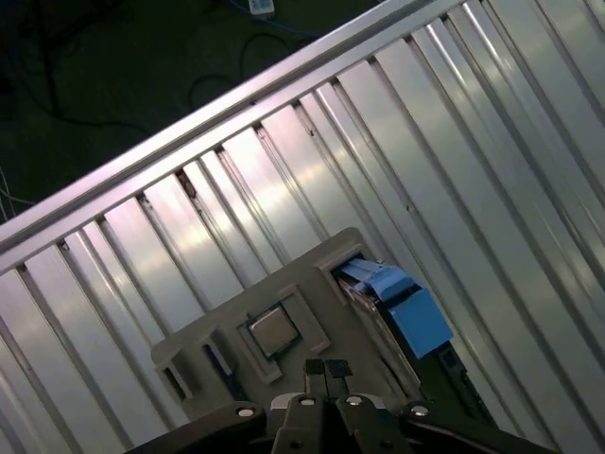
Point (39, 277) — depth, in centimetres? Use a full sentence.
The range from the camera to point (39, 277) is 32.2 cm.
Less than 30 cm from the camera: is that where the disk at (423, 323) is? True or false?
True.
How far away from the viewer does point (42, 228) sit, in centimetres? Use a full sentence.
In camera coordinates, point (42, 228) has a depth of 33.1 cm.
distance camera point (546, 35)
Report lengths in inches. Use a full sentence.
Point (546, 35) is at a depth of 13.5 in.
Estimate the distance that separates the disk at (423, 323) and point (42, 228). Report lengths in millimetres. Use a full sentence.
A string stretched from the disk at (423, 323) to point (42, 228) would measure 331 mm.
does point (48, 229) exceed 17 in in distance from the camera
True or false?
False.
